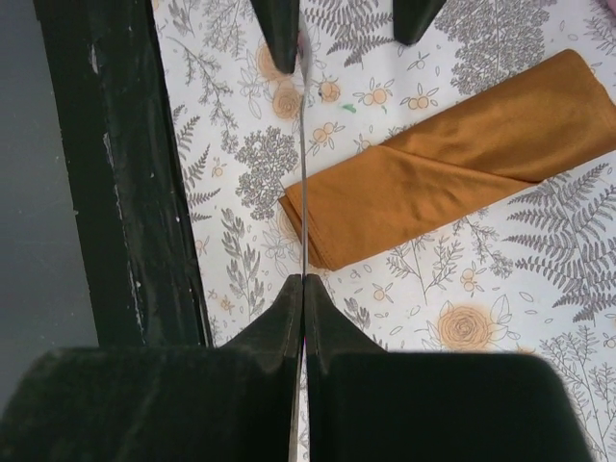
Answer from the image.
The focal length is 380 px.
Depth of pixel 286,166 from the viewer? Its depth is about 34.6 cm.
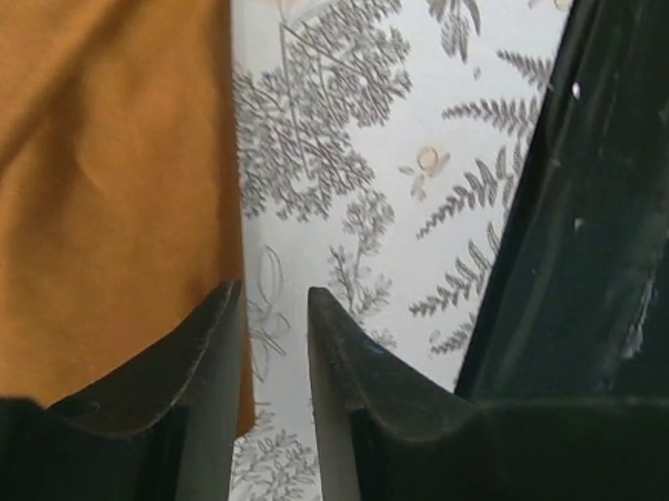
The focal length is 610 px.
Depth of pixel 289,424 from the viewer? Its depth is about 22.5 cm.
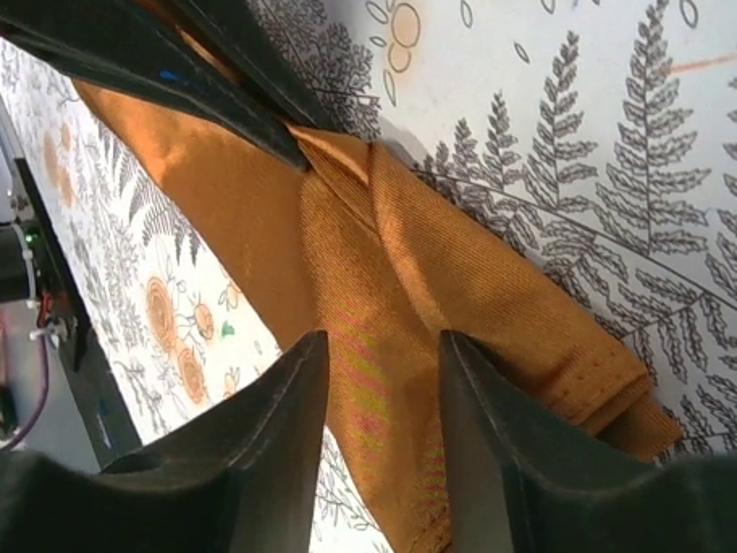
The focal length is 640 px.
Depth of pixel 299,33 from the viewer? Its depth is about 19.0 cm.
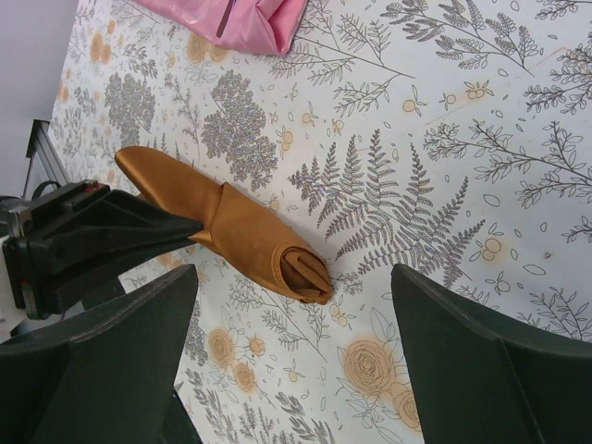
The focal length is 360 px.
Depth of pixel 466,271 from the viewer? Its depth is about 22.3 cm.
